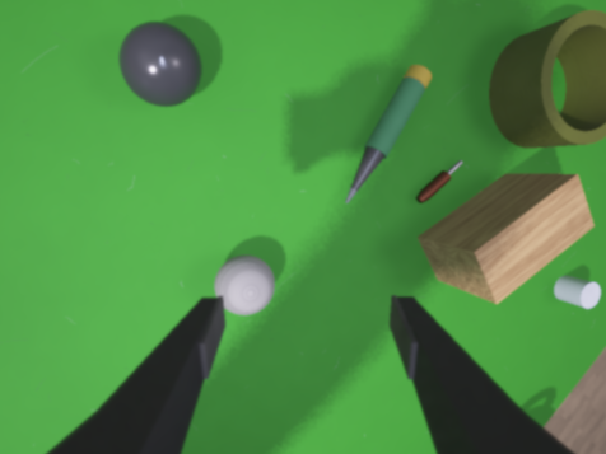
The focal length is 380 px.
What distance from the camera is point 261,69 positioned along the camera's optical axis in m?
0.259

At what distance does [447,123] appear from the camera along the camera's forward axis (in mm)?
313

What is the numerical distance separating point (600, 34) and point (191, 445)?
43.6 cm

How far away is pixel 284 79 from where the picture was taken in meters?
0.265

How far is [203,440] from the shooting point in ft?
0.925

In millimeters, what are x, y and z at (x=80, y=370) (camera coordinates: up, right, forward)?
(-94, -146, 248)

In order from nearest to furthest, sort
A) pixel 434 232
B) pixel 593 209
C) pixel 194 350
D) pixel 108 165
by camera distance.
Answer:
pixel 194 350 → pixel 108 165 → pixel 434 232 → pixel 593 209

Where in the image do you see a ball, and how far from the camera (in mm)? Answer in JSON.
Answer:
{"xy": [245, 284], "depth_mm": 236}

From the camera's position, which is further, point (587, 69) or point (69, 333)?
point (587, 69)

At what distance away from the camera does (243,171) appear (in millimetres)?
265

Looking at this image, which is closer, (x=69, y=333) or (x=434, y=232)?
(x=69, y=333)

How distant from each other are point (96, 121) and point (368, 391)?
0.287m

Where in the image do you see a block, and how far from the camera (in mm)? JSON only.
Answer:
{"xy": [507, 233], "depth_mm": 265}

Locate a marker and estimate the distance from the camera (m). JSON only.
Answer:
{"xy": [391, 123], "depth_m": 0.277}

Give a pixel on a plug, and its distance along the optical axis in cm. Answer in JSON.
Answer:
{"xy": [437, 183], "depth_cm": 30.6}

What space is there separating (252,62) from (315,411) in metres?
0.268

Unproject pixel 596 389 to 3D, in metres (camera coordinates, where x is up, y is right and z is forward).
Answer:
(-0.666, 1.199, 1.578)

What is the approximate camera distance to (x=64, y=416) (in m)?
0.249

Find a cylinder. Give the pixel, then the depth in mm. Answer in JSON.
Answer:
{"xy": [577, 291], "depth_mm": 357}

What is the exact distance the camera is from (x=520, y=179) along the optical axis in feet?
1.033

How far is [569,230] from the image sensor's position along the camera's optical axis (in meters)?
0.284

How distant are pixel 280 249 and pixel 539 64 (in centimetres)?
22.8
